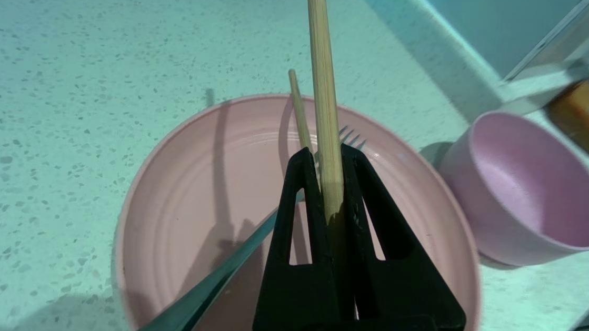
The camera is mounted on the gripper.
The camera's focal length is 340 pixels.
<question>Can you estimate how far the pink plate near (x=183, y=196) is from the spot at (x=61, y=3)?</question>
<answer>Close to 18.9 cm.</answer>
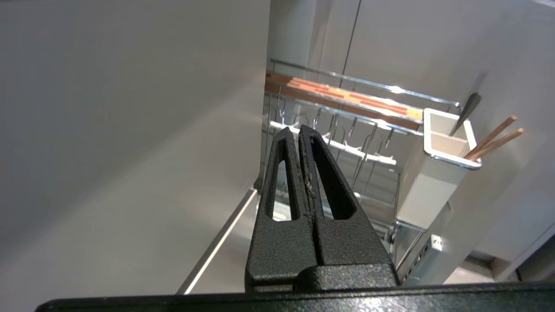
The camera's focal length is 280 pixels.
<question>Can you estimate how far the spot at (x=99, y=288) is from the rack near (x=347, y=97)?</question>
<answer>Close to 47.6 cm.</answer>
